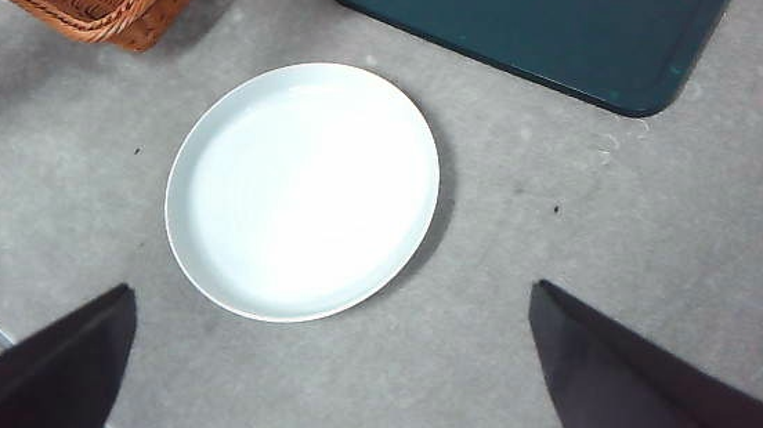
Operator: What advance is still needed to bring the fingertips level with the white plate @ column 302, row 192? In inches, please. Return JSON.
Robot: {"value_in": 10.9}
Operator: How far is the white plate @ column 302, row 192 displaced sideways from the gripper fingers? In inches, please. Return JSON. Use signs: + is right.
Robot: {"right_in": -0.8}
